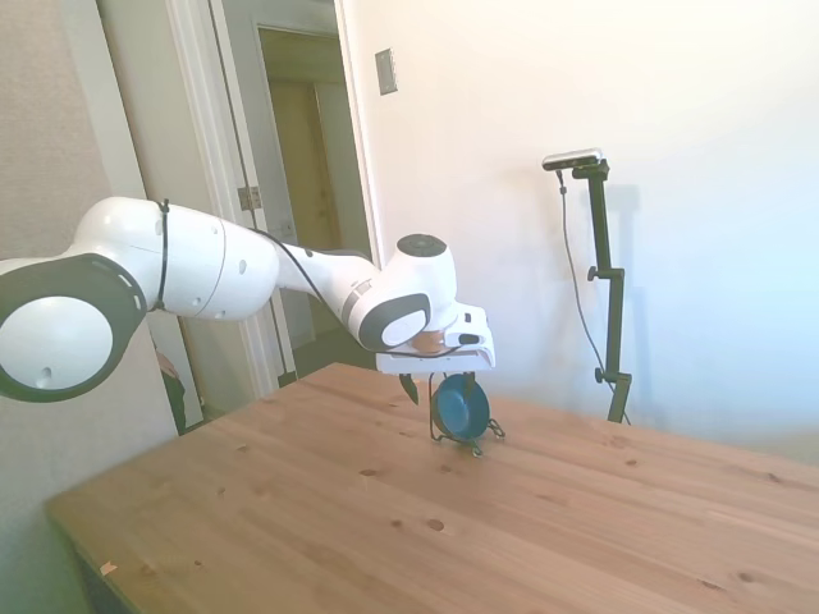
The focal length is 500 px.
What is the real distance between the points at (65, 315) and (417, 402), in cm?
63.1
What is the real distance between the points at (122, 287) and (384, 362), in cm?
48.0
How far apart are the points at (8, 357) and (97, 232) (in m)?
0.134
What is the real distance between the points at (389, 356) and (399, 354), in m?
0.017
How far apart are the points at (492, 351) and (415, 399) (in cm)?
19.0
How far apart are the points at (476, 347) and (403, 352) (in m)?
0.120
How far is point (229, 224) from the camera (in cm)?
52.0
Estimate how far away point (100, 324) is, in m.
0.377
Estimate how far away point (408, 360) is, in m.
0.828
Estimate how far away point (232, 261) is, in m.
0.498
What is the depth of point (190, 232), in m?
0.472
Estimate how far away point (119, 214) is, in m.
0.440
